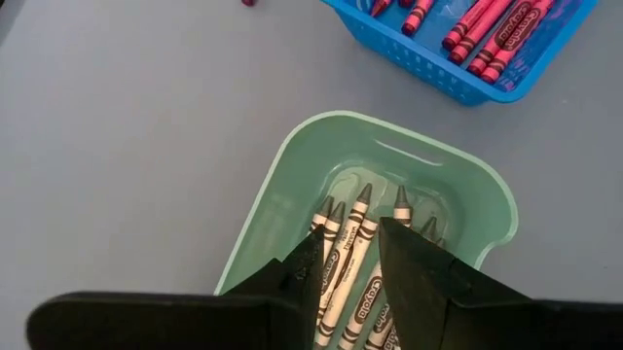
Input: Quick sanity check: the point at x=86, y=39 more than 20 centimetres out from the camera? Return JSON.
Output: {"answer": true}
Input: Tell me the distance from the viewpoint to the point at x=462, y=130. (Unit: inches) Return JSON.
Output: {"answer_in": 7.3}
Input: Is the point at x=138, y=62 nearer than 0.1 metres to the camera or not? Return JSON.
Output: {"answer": false}
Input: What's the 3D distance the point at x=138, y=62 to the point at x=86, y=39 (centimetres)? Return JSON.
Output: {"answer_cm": 5.9}
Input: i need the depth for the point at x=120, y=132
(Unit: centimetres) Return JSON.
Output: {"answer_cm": 23.9}
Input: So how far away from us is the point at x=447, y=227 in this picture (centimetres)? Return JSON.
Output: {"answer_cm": 17.5}
